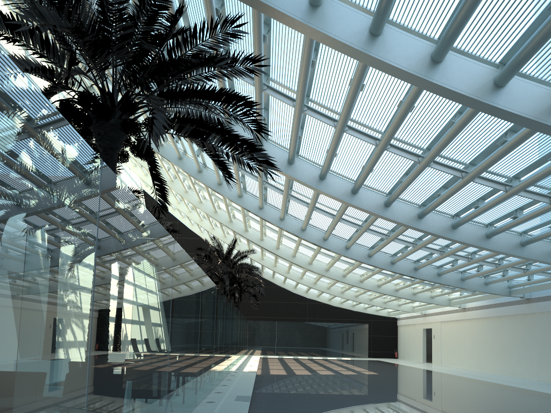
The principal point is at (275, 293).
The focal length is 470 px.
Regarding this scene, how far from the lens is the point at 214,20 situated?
27.5 feet

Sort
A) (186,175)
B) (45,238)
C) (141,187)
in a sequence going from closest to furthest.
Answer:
1. (45,238)
2. (186,175)
3. (141,187)

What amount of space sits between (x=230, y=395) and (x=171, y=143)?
1068 cm

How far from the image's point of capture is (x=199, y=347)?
29.9ft

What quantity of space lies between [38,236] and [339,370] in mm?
20040

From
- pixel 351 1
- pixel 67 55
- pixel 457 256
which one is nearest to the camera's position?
pixel 67 55

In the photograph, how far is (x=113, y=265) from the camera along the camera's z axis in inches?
152

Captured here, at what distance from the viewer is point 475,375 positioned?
20276 millimetres

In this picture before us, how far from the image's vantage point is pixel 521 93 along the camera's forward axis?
6.64 meters

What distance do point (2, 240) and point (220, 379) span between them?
11.9m

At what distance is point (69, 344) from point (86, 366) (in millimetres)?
352

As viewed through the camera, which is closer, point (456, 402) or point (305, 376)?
point (456, 402)

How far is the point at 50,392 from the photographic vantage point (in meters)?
2.77

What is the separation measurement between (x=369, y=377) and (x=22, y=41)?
49.3ft

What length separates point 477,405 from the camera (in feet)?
34.7

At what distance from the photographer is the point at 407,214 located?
41.6 feet

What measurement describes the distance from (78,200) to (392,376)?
17107 millimetres

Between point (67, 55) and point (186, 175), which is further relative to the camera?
point (186, 175)

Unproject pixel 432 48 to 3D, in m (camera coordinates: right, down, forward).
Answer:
(2.24, -3.50, 6.67)

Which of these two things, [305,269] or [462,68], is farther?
[305,269]

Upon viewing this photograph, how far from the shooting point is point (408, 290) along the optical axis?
24.8m

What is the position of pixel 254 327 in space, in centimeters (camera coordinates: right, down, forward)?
(-158, 260, 3578)

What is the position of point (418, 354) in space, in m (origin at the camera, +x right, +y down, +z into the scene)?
(9.79, 4.12, 32.03)
